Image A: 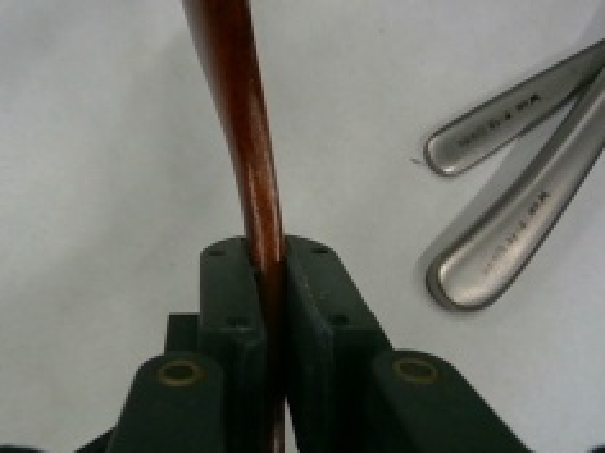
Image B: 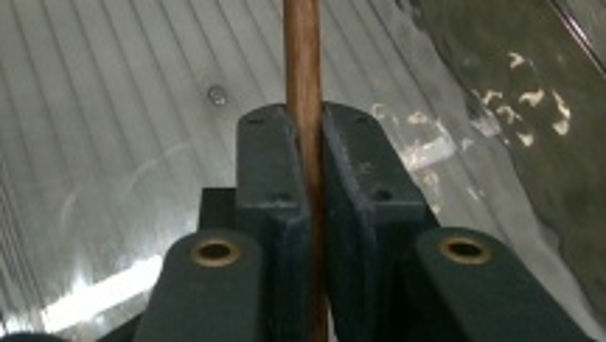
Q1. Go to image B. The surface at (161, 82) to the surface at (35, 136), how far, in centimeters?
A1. 4.6 centimetres.

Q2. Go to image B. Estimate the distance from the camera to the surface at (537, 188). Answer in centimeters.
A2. 20.5 centimetres.

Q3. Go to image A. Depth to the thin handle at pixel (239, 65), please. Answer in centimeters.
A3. 8.2 centimetres.

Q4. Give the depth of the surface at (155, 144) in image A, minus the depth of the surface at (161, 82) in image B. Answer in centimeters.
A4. -7.5 centimetres.

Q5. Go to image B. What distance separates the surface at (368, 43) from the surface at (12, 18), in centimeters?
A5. 13.2 centimetres.

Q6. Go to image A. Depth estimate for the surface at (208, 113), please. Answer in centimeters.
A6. 14.1 centimetres.

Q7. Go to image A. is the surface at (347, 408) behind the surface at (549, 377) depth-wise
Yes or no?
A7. No.

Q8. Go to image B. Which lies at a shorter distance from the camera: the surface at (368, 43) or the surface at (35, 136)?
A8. The surface at (35, 136).

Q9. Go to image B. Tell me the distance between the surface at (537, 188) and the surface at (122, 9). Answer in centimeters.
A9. 15.7 centimetres.

